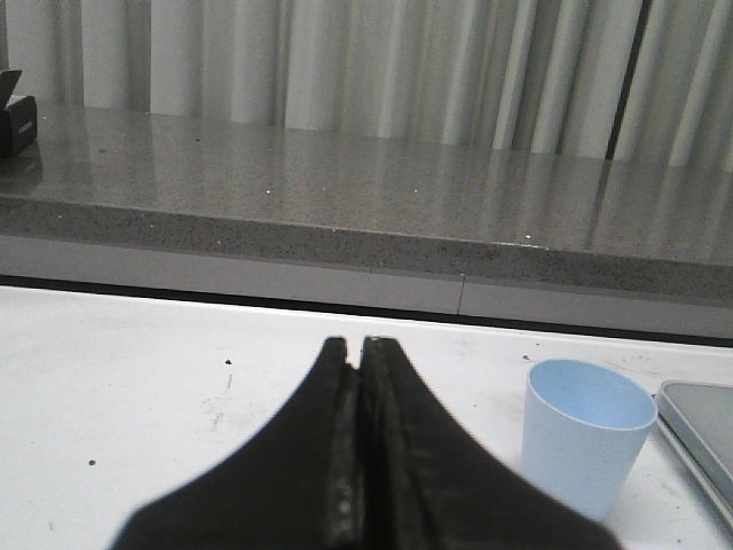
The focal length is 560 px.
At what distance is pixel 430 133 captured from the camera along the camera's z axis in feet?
3.839

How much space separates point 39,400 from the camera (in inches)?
16.37

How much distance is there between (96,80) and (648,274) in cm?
103.2

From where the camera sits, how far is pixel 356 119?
1163mm

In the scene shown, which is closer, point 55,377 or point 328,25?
point 55,377

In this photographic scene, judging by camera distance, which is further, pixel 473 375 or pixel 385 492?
pixel 473 375

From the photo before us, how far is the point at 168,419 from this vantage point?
0.410m

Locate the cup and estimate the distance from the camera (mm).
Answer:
[585, 434], 321 mm

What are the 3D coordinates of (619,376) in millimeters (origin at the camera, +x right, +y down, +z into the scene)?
(166, 84, 374)

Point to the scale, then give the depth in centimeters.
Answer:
(699, 431), 39.9 centimeters

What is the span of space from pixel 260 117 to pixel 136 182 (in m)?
0.536

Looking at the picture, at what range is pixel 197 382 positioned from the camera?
45.7 centimetres

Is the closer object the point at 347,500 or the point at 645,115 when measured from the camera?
the point at 347,500

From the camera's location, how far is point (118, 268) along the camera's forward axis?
59.0cm

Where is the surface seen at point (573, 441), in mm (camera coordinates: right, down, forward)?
(119, 111, 327)

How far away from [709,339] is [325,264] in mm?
426

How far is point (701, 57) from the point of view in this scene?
1.110 meters

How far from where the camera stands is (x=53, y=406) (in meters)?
0.412

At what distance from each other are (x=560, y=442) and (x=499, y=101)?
3.001ft
